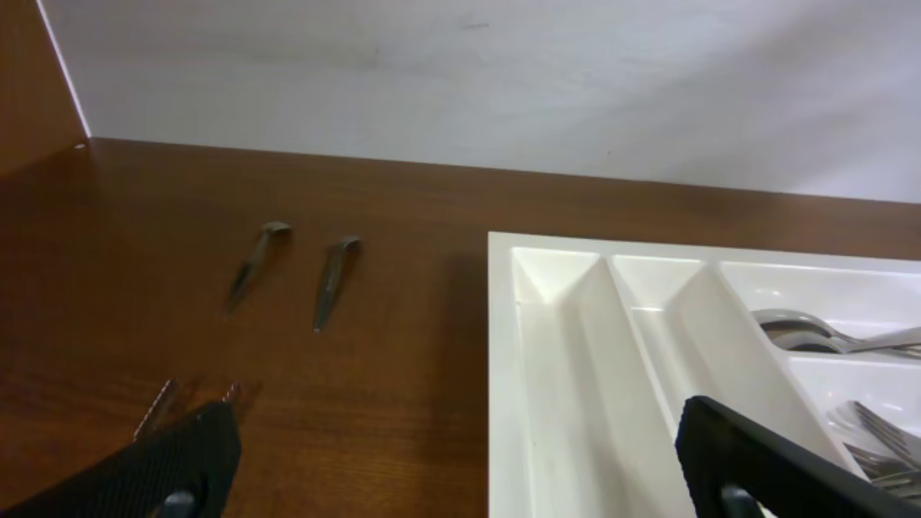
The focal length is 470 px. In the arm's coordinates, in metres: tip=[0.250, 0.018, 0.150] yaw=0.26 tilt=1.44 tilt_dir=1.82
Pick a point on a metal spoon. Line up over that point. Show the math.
Metal spoon: pixel (274, 228)
Spot straight below the gripper: below the picture
Error right in the picture ≈ -0.174 m
Error up in the picture ≈ 0.336 m
Picture right, in the arm's axes = (cos(yaw), sin(yaw)) = (cos(0.26), sin(0.26)) = (0.966, 0.257)
Picture up, in the arm's axes = (-sin(yaw), cos(yaw)) = (-0.257, 0.966)
Move = error right · picture right + error up · picture up = -0.174 · (0.966, 0.257) + 0.336 · (-0.257, 0.966) = (-0.254, 0.280) m
New position = tip + move = (0.250, 0.018) + (-0.254, 0.280) = (-0.004, 0.298) m
Distance to move = √((-0.254)² + 0.280²) = 0.378 m
Lined up to begin with (within 0.02 m)? 0.378 ≥ 0.02, so no
